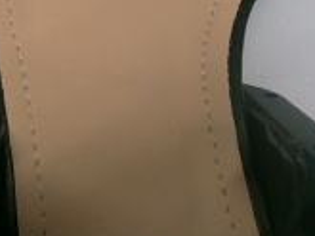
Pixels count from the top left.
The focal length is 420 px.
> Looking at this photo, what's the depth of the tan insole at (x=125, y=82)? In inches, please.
It's roughly 2.9 in from the lens.
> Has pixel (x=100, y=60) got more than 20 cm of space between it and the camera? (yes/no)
No.
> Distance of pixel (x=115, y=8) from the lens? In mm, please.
Around 77 mm.
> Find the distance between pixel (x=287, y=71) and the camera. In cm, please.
Looks like 12.3 cm.
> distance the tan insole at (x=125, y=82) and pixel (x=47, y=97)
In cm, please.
~1.4 cm
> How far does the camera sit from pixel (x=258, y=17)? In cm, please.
Depth: 12.0 cm.
